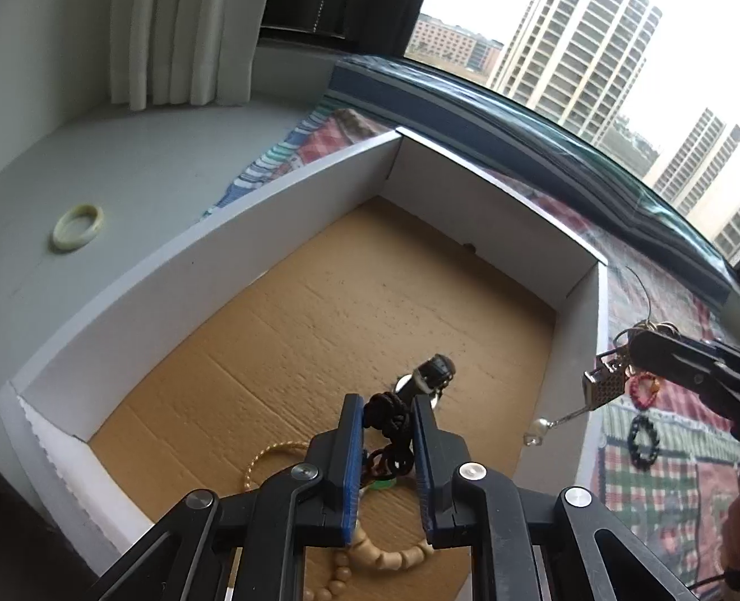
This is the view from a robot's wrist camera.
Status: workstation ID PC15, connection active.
- whether the point at (x=432, y=372) is farther from the viewer than the spot at pixel (x=380, y=343)
- No.
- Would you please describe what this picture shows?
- A black gripper holds something dark over an open white-sided box containing bracelets and other small items, beside a window with patterned cloth around it and a second gripper at the right.
- Depth reading at the white box at (x=163, y=287)?
- 0.201 meters.
- If I drew a straight line from the point at (x=432, y=372) to the white box at (x=163, y=287), how long would it be?
- 0.188 meters.
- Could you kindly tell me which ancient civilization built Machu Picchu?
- Machu Picchu was built by the Inca civilization.
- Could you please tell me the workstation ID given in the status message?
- The workstation ID is PC15.
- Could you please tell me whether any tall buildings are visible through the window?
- Yes, tall buildings can be seen outside the window.
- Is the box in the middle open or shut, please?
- It is open at the top.
